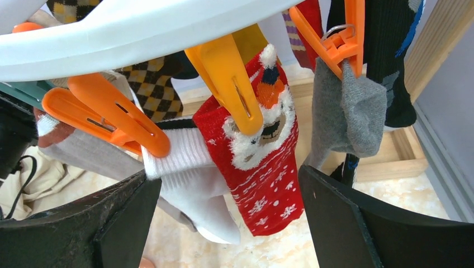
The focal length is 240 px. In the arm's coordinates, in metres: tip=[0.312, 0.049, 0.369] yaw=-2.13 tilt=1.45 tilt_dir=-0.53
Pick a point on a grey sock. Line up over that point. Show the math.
Grey sock: at (349, 100)
Where the gripper would land: (239, 182)
Error right in the image ≈ 0.073 m
Error up in the image ≈ 0.025 m
Image right, in the arm's axes = (cos(yaw), sin(yaw)) = (cos(-2.13), sin(-2.13)) = (-0.531, -0.848)
Image up, in the arm's axes = (-sin(yaw), cos(yaw)) = (0.848, -0.531)
Move = error right × image right + error up × image up = 0.073 × (-0.531, -0.848) + 0.025 × (0.848, -0.531) = (-0.018, -0.075) m
Target = tip + move = (0.312, 0.049) + (-0.018, -0.075) = (0.294, -0.026) m
Distance to move = √((-0.018)² + (-0.075)²) = 0.077 m
Lined up before moving (within 0.02 m)? 0.077 ≥ 0.02, so no
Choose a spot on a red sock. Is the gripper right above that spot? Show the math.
Red sock: at (252, 158)
Where the gripper would land: (239, 182)
Error right in the image ≈ 0.011 m
Error up in the image ≈ 0.012 m
Image right, in the arm's axes = (cos(yaw), sin(yaw)) = (cos(-2.13), sin(-2.13)) = (-0.531, -0.848)
Image up, in the arm's axes = (-sin(yaw), cos(yaw)) = (0.848, -0.531)
Move = error right × image right + error up × image up = 0.011 × (-0.531, -0.848) + 0.012 × (0.848, -0.531) = (0.004, -0.016) m
Target = tip + move = (0.312, 0.049) + (0.004, -0.016) = (0.316, 0.033) m
Distance to move = √(0.004² + (-0.016)²) = 0.016 m
Lined up (within 0.02 m)? 0.016 < 0.02, so yes
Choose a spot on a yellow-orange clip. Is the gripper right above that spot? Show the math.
Yellow-orange clip: at (214, 56)
Where the gripper would land: (239, 182)
Error right in the image ≈ 0.012 m, ignoring height (the point only appears left of the landing spot because of the viewpoint)
Error up in the image ≈ 0.020 m
Image right, in the arm's axes = (cos(yaw), sin(yaw)) = (cos(-2.13), sin(-2.13)) = (-0.531, -0.848)
Image up, in the arm's axes = (-sin(yaw), cos(yaw)) = (0.848, -0.531)
Move = error right × image right + error up × image up = 0.012 × (-0.531, -0.848) + 0.020 × (0.848, -0.531) = (0.011, -0.021) m
Target = tip + move = (0.312, 0.049) + (0.011, -0.021) = (0.323, 0.028) m
Distance to move = √(0.011² + (-0.021)²) = 0.024 m
Lined up (within 0.02 m)? 0.024 ≥ 0.02, so no
